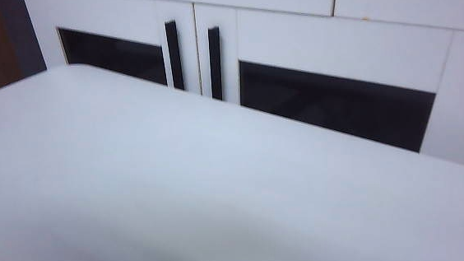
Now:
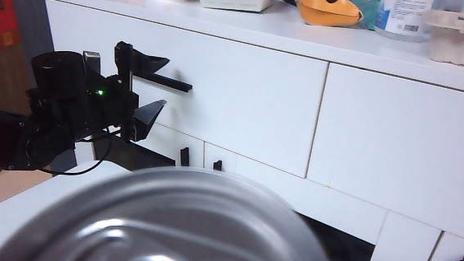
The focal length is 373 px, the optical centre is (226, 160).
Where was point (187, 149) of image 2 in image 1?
[173, 22]
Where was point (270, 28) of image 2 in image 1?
out of view
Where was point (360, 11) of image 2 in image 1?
out of view
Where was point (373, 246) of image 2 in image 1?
[432, 96]
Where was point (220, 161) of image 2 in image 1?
[216, 28]
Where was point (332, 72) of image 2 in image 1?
out of view
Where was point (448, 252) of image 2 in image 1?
out of view
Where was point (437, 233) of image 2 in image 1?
out of view
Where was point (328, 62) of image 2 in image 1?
out of view
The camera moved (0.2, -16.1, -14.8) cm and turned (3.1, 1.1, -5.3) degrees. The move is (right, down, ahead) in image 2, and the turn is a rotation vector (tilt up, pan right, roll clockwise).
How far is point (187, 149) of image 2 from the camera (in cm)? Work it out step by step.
Match in image 1: (173, 22)
Lens distortion: small
With the camera's turn undone = (173, 22) rotated by (-3.1, -1.1, 5.3) degrees = (179, 40)
Shift in y = 40 - 149 = -109 px
Pixels from centre = 40 - 160 = -120 px
Depth = (focal length · move down - pixels from centre · move ahead) / shift = (373 · (-16.1) - (-120) · (-14.8)) / (-109) = (-6005.3 - 1776) / (-109) = -7781.3 / (-109) = 71.4 cm
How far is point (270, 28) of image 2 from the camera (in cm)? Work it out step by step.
Match in image 1: out of view, so can't triangulate
Depth by eye ≈ 55.5 cm
